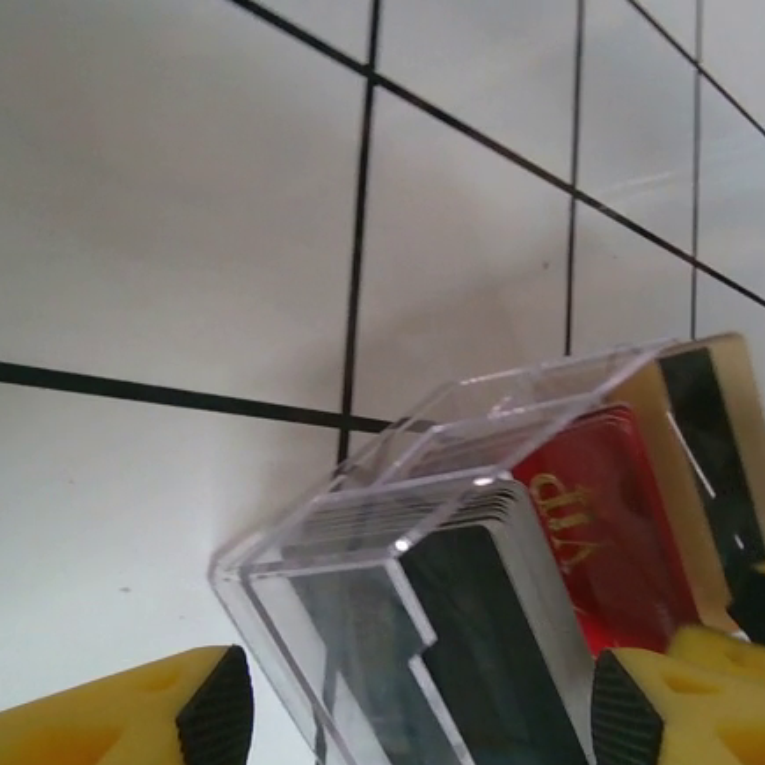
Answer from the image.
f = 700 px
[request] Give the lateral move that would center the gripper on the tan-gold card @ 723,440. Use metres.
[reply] Right 0.078 m
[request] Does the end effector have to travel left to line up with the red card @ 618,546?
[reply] Nope
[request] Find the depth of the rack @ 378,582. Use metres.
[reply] 0.142 m
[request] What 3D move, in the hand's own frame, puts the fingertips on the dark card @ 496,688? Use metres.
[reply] Right 0.017 m, down 0.045 m, forward 0.040 m
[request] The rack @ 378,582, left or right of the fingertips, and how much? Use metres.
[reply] Left 0.008 m
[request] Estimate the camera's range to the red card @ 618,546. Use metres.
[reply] 0.171 m
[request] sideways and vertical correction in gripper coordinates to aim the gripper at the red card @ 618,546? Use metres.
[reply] Right 0.049 m, down 0.030 m
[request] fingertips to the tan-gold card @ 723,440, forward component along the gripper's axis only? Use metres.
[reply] 0.089 m
